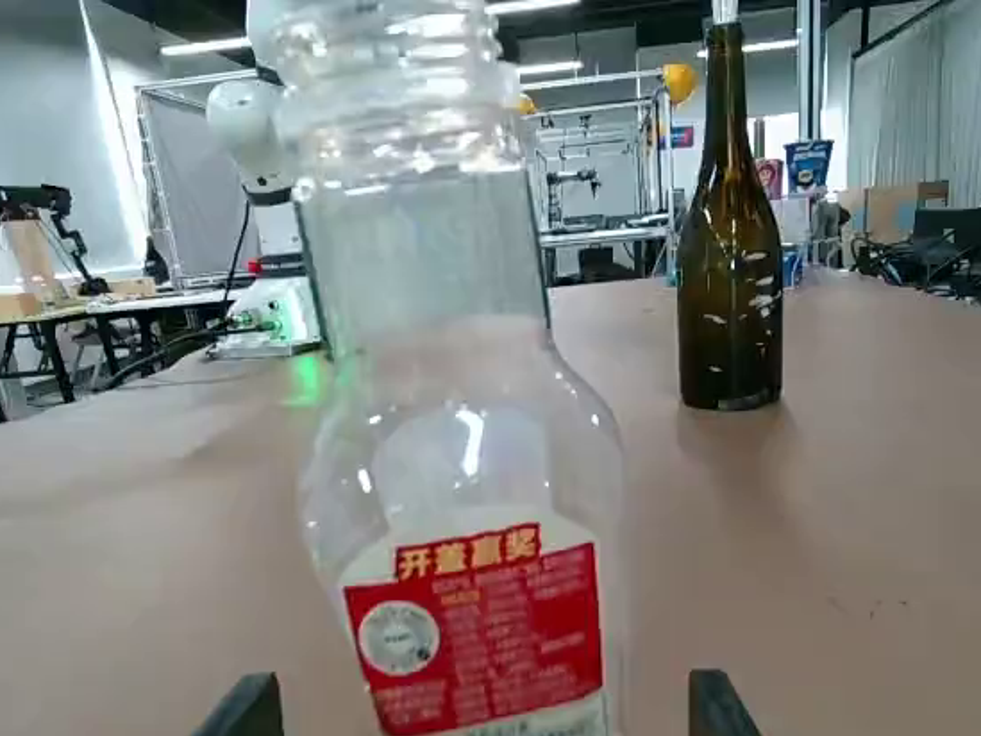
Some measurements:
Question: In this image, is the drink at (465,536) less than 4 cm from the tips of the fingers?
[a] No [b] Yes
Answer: [a] No

